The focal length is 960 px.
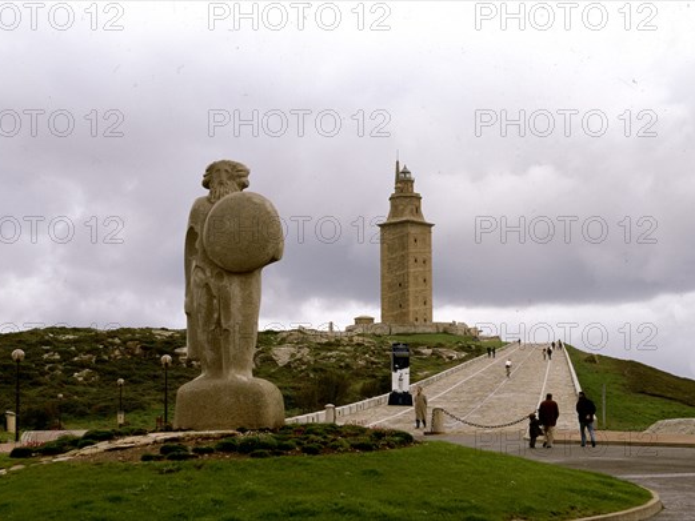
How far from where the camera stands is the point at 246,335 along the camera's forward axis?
14.3 metres

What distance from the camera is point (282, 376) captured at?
175 feet

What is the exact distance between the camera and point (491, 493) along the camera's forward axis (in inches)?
446

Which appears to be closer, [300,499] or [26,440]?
[300,499]

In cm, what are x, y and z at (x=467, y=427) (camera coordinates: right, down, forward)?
(360, 500, 2885)

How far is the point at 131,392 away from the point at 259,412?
3322cm

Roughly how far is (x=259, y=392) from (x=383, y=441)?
1.96m

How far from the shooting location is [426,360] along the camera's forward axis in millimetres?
68053

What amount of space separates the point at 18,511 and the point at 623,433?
2028 centimetres

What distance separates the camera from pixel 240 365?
1428 centimetres

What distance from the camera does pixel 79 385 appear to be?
158 ft

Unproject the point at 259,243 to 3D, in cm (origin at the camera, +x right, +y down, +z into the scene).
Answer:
(-127, -25, 1390)

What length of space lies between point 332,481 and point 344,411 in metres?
21.1

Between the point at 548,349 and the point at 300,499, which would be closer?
the point at 300,499

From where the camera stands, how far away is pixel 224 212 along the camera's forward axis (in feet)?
46.0

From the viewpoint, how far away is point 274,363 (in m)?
57.7

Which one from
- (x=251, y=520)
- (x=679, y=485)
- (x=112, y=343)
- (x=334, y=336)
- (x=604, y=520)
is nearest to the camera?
(x=251, y=520)

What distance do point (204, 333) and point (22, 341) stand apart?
48.0 meters

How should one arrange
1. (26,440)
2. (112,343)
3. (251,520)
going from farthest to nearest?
1. (112,343)
2. (26,440)
3. (251,520)

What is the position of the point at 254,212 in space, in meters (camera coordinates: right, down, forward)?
(-1.35, -0.70, 13.92)

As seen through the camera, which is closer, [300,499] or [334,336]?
[300,499]

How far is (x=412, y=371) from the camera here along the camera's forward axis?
191 ft

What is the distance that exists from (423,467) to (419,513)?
2200 millimetres
